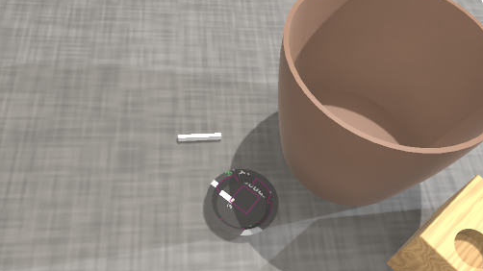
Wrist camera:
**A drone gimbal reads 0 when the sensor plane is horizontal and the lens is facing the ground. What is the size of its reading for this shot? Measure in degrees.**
34

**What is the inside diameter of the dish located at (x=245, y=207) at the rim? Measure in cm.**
4

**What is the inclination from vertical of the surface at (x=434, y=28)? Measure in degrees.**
6

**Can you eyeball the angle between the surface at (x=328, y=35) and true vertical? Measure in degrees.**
9

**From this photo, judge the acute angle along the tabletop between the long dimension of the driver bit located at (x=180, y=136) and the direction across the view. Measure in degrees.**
7

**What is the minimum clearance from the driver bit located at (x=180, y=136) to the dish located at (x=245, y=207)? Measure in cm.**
3

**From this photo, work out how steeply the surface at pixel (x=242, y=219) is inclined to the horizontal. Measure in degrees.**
0

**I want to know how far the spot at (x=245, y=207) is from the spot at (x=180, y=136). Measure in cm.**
7

